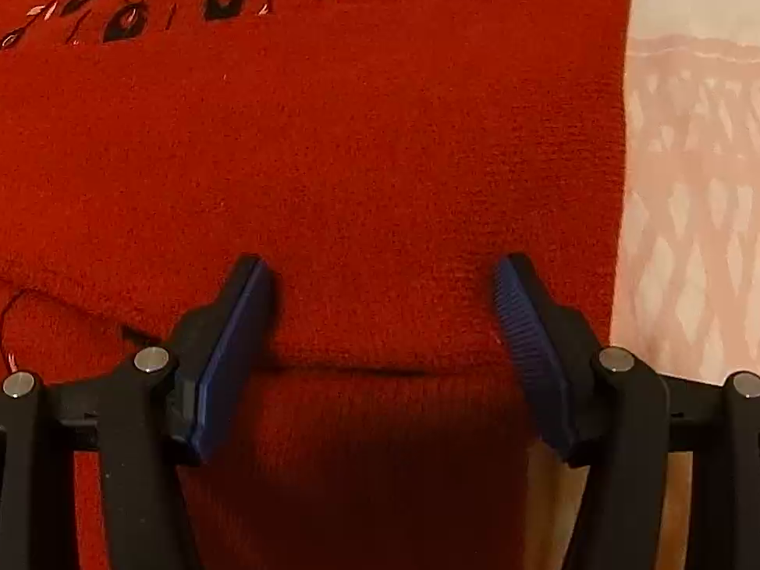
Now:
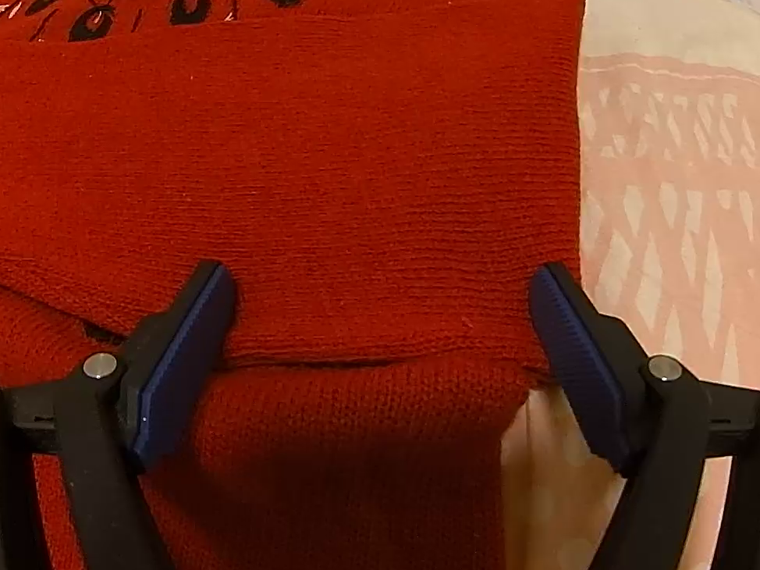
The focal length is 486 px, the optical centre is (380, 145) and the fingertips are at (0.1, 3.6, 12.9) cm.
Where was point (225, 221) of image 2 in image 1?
[258, 230]
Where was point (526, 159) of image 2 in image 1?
[569, 156]
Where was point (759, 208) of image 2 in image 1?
out of view
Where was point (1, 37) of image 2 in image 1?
[36, 41]
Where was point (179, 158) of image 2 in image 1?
[215, 161]
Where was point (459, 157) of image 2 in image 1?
[501, 155]
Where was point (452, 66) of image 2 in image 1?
[494, 56]
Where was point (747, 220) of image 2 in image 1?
out of view
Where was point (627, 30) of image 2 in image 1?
[678, 10]
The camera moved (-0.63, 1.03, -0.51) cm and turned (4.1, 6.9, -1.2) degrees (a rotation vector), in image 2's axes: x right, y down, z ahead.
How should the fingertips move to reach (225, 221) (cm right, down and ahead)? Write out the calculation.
Same point in image 1: (258, 230)
Lens distortion: small
With the camera's turn undone = (258, 230) rotated by (-4.1, -6.9, 1.2) degrees = (189, 267)
Shift in y = 267 − 221 = 46 px
Pixels from centre = 267 − 145 = 122 px
Depth = (focal length × move down − pixels from centre × move ahead) / shift = (486 × 1.03 − 122 × (-0.51)) / 46 = (500.58 − (-62.22)) / 46 = 562.8 / 46 = 12.2 cm
Right of the camera ≈ -4.1 cm
Down from the camera ≈ 2.0 cm
Offset = (right, down, depth) − fingertips = (-4.1, 2.0, 12.2) − (0.1, 3.6, 12.9) = (-4.2, -1.6, -0.7) cm
Is that point where the fingertips would close? maybe
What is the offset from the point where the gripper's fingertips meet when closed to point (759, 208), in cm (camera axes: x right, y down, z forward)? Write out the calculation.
Same point in image 1: out of view, so can't triangulate
Depth by eye ≈ 14.4 cm
Right of the camera ≈ 14.7 cm
Down from the camera ≈ 2.5 cm
Offset = (right, down, depth) − fingertips = (14.7, 2.5, 14.4) − (0.1, 3.6, 12.9) = (14.6, -1.1, 1.5) cm
Is that point where the fingertips would close? no
